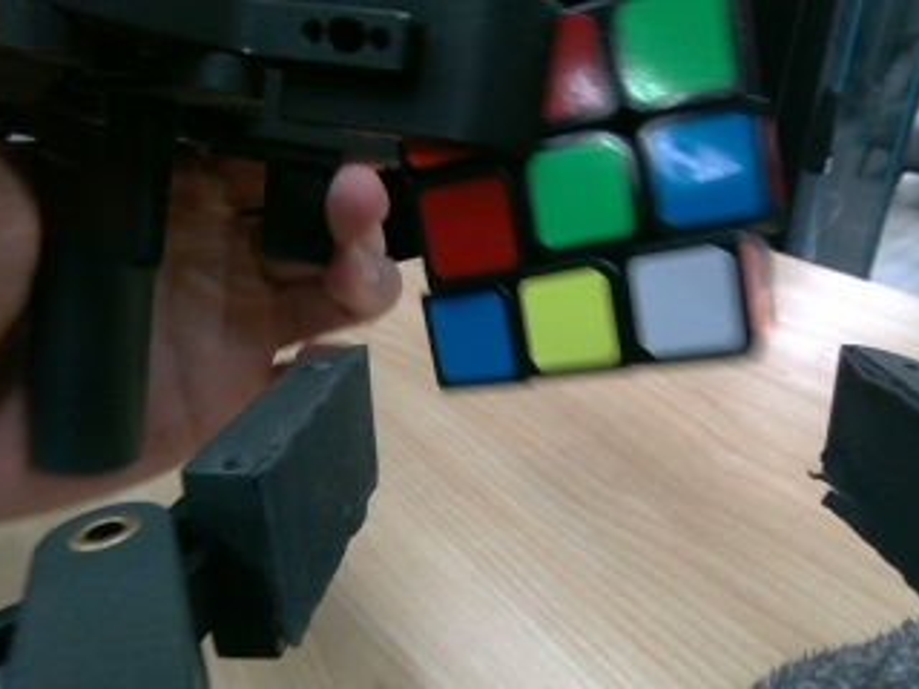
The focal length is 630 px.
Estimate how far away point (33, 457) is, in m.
0.134
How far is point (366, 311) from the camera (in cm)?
17.0
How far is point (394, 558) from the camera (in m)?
0.245
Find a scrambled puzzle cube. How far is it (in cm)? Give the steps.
Position in the image: (584, 236)
Edges: (411, 209), (776, 164)
Span in pixels = √((776 - 411)² + (209 - 164)²) = 368 px
Real span ≈ 4.5 cm
Depth = focal length · real span / span in pixels = 630 · 4.5 / 368 = 7.7 cm
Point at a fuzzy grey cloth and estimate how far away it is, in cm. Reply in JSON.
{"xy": [911, 658], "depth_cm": 18.5}
